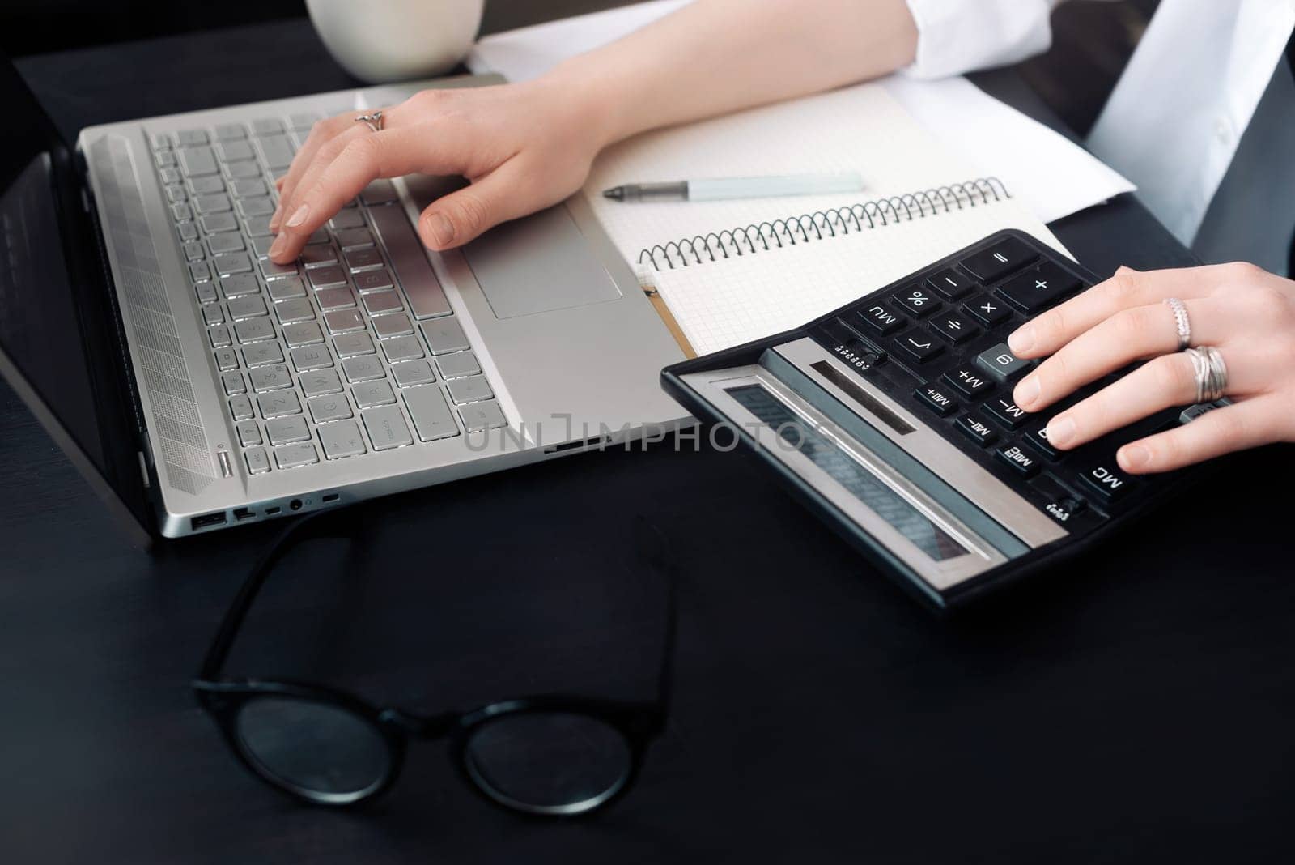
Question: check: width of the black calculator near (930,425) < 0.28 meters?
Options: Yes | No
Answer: Yes

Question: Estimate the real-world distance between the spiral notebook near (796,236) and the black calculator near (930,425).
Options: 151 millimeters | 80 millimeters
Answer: 151 millimeters

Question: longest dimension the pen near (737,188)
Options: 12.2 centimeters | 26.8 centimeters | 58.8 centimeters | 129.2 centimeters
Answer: 12.2 centimeters

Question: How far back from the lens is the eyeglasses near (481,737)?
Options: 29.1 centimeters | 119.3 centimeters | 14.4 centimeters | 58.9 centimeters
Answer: 58.9 centimeters

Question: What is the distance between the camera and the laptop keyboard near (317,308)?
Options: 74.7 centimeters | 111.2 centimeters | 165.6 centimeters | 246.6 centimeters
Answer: 74.7 centimeters

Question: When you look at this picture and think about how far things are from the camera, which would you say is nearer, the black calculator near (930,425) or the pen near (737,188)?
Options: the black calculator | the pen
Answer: the black calculator

